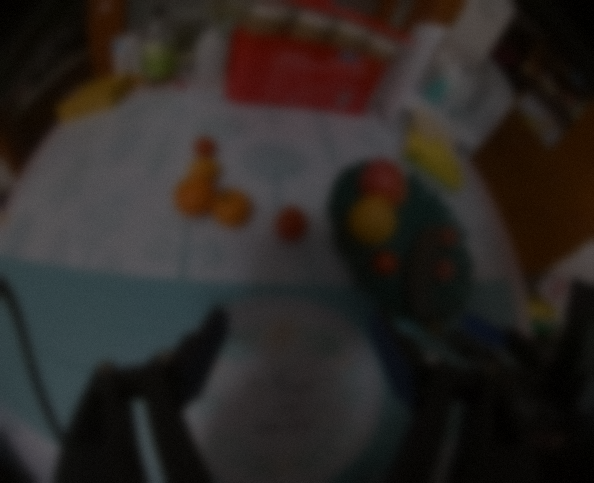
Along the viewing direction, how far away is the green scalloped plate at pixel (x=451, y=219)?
Approximately 30.6 centimetres
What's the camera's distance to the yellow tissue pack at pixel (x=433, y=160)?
Approximately 32.8 centimetres
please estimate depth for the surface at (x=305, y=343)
Approximately 20.2 centimetres
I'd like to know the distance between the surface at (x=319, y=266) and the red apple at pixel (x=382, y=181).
Approximately 12.3 centimetres
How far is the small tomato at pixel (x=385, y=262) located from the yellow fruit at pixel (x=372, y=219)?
Approximately 4.8 centimetres
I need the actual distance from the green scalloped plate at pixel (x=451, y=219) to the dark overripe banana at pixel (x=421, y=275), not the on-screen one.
Approximately 16.1 centimetres
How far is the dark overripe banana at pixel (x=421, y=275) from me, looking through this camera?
Approximately 22.4 centimetres
